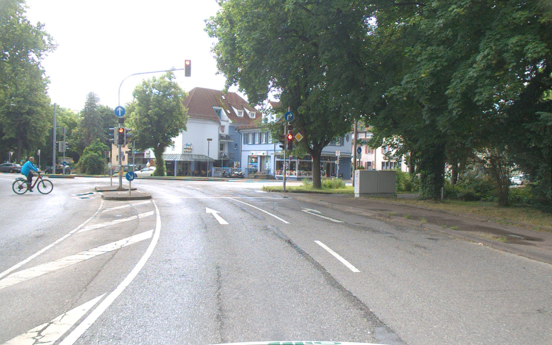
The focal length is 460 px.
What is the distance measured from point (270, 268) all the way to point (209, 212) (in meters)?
8.34

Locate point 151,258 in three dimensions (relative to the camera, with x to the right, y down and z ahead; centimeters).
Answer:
(-215, 142, 773)

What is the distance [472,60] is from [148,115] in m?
44.4

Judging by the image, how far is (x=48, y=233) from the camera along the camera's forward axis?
34.8ft

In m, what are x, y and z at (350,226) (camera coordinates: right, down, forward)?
(1.80, 1.40, 11.92)

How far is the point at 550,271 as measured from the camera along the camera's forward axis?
6.89 meters

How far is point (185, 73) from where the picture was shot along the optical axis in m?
27.0

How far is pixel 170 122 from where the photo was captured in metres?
50.3

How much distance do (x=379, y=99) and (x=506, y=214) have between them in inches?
235

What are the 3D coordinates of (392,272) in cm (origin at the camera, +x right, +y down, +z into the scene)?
(163, 143, 680)

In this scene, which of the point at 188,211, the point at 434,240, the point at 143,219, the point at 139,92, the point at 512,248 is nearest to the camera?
the point at 512,248

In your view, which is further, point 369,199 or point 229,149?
point 229,149

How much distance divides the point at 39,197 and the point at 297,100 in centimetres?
1702

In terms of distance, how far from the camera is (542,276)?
654 cm

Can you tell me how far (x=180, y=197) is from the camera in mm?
21221

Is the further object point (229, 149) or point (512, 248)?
point (229, 149)

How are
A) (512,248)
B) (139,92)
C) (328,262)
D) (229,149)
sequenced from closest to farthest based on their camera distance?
(328,262), (512,248), (139,92), (229,149)

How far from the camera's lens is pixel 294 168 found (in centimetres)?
6372

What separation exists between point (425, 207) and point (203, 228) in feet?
27.8

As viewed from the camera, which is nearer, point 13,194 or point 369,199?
point 369,199

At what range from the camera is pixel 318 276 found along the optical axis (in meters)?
6.66

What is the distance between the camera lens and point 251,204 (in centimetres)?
1824

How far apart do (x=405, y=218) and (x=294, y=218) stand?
3.19m
